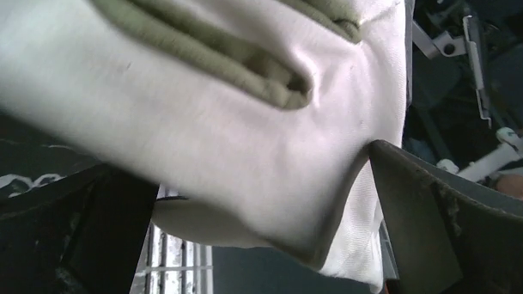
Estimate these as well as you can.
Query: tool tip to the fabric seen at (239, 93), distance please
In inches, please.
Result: Around 2.0 in to the fabric seen at (239, 93).
